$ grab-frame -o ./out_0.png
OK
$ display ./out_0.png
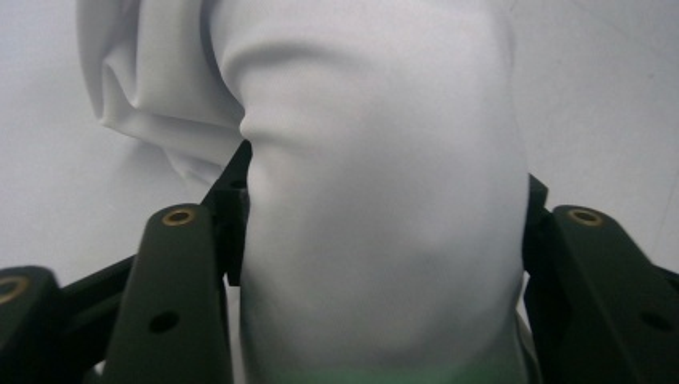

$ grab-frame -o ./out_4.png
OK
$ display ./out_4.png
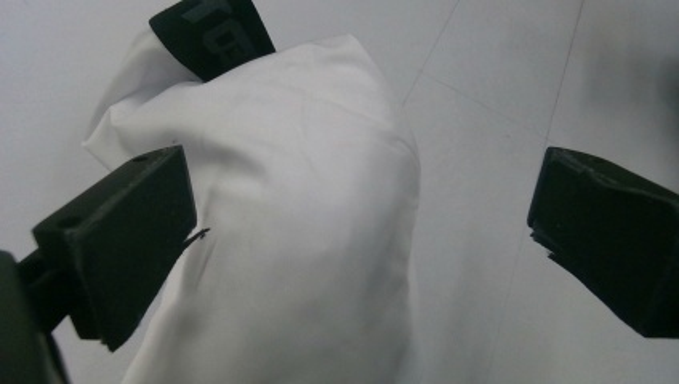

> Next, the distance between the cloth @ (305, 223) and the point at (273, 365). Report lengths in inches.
1.5
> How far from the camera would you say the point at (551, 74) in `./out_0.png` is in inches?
5.7
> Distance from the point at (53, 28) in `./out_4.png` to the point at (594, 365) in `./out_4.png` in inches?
13.2
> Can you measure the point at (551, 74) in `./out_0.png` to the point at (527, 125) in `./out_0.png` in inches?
1.1
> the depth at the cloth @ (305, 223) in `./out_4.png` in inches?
3.7
